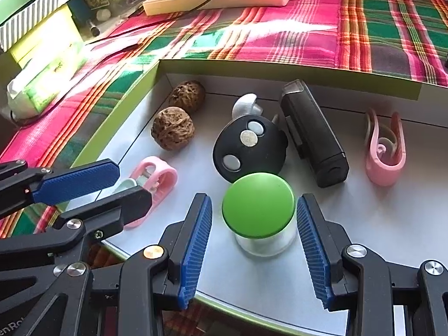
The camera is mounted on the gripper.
Question: Sweeping your eyes across this photo in one direction, from which side, left or right, should you start so that the green-lidded jar is seen before the pink clamp?
Answer: Left.

Question: Sweeping your eyes left to right across the picture, which one do you see second, the green-lidded jar or the pink clamp?
Answer: The pink clamp.

Question: Were the photo printed and hung upside down on a wall, which of the pink clamp or the green-lidded jar would be seen nearer the floor?
Answer: The pink clamp.

Question: If detections are sorted by top-left-origin y in ascending order, which comes first, the pink clamp or the green-lidded jar?
Answer: The pink clamp.

